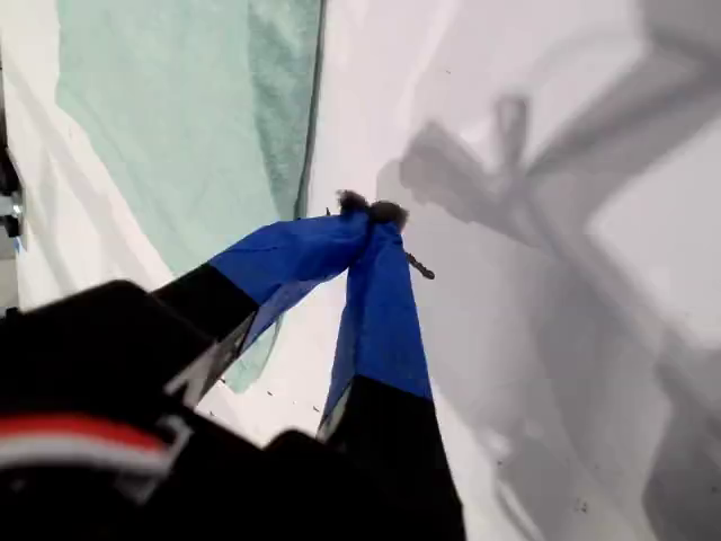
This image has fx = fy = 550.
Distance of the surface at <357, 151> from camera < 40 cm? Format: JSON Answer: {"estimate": true}
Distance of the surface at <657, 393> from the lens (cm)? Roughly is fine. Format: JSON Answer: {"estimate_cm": 12}
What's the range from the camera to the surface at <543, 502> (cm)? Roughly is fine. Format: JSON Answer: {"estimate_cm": 16}
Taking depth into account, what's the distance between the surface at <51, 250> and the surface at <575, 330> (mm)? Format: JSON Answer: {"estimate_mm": 504}
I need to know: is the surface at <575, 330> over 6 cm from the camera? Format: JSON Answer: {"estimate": true}
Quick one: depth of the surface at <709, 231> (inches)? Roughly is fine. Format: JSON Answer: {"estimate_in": 4}
